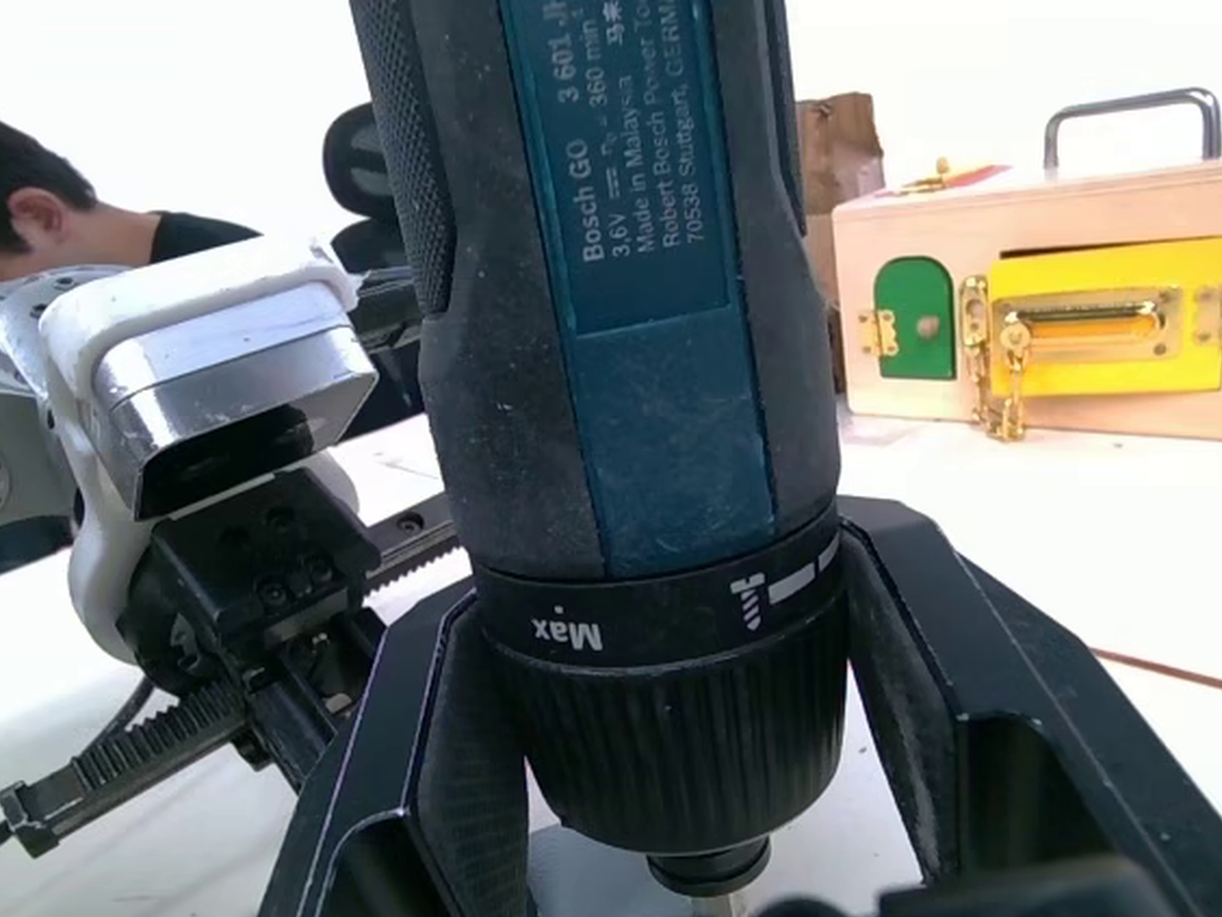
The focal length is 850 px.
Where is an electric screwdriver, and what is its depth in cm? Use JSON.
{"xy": [590, 152], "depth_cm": 6.2}
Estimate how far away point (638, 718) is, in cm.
7.6
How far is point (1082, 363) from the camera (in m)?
0.38
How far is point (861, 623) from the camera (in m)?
0.08
